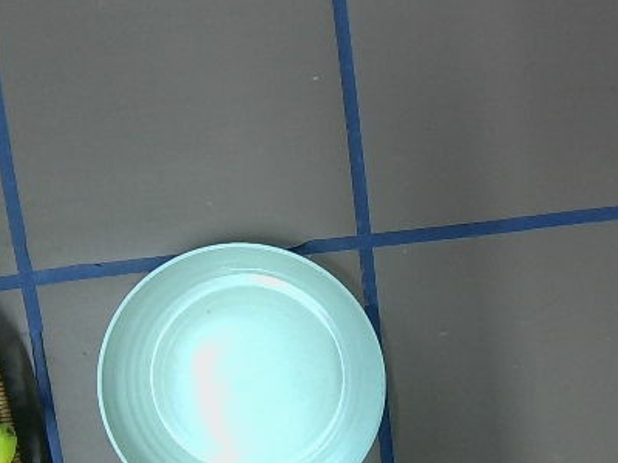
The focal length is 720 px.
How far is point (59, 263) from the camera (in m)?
0.500
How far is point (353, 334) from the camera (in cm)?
50.5
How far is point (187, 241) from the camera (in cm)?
50.4
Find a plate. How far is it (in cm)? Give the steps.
Position in the image: (244, 383)
Edge pixels: (110, 327), (374, 436)
Size in the image = √((374 - 110)² + (436 - 327)²) = 286 px
True size ≈ 19.6 cm
Distance = focal length × true size / size in the image = 720 × 19.6 / 286 = 49.3 cm
